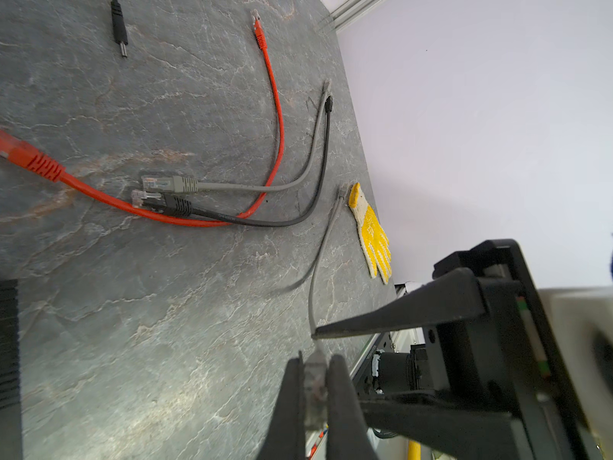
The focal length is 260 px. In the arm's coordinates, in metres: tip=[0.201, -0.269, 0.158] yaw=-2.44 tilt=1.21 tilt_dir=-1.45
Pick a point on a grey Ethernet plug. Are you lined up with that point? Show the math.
Grey Ethernet plug: at (315, 388)
Spot straight below the gripper: (124, 368)
Error right in the image ≈ -0.010 m (as if seen from straight overhead; perspective puts the point's pixel right of the landing spot)
Error up in the image ≈ -0.003 m
Image right, in the arm's axes = (cos(yaw), sin(yaw)) = (cos(-2.44), sin(-2.44)) = (-0.764, -0.645)
Image up, in the arm's axes = (-sin(yaw), cos(yaw)) = (0.645, -0.764)
Move = error right * image right + error up * image up = -0.010 * (-0.764, -0.645) + (-0.003) * (0.645, -0.764) = (0.006, 0.009) m
New position = tip + move = (0.201, -0.269) + (0.006, 0.009) = (0.207, -0.260) m
Distance to move = sqrt(0.006^2 + 0.009^2) = 0.011 m
Lined up (within 0.02 m)? 0.011 < 0.02, so yes
